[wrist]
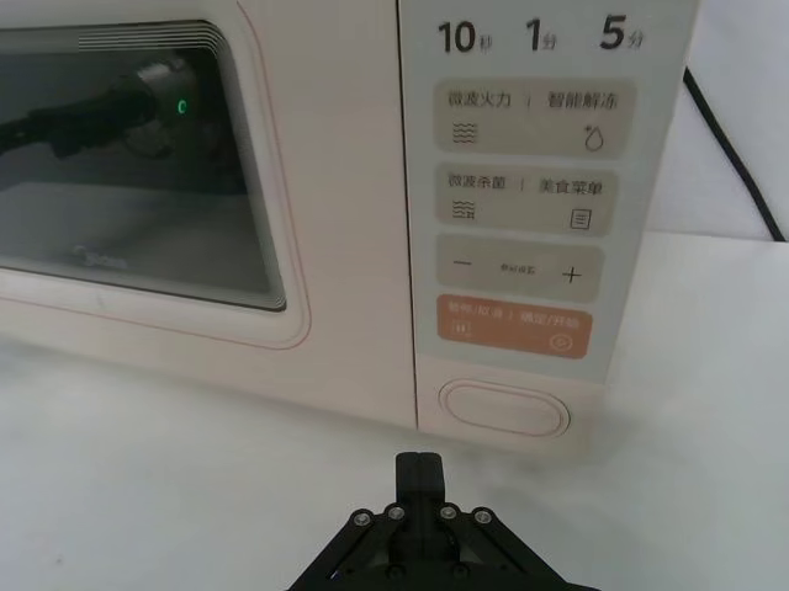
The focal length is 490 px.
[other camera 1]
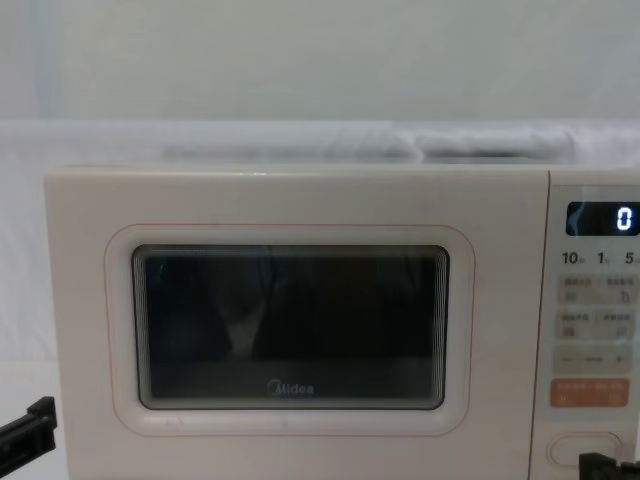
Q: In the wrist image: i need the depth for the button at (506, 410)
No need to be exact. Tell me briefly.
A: The depth is 0.22 meters.
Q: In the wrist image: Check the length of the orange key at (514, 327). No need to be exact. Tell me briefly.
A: Maybe 0.06 meters.
